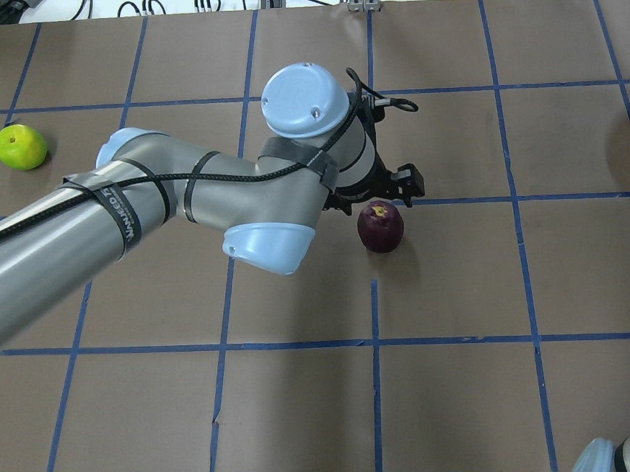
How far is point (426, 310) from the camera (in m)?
0.801
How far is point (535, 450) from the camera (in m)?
0.712
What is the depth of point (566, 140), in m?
0.912
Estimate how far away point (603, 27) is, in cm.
101.6
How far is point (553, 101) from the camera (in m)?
0.950
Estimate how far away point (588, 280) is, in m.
0.806
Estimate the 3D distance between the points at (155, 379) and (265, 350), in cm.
17.2
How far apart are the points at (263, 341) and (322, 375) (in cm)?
10.9
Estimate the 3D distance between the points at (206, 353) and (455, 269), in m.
0.421
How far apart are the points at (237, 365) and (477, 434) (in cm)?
37.2
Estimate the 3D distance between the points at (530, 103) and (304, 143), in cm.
62.9
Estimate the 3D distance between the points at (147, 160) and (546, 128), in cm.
72.2
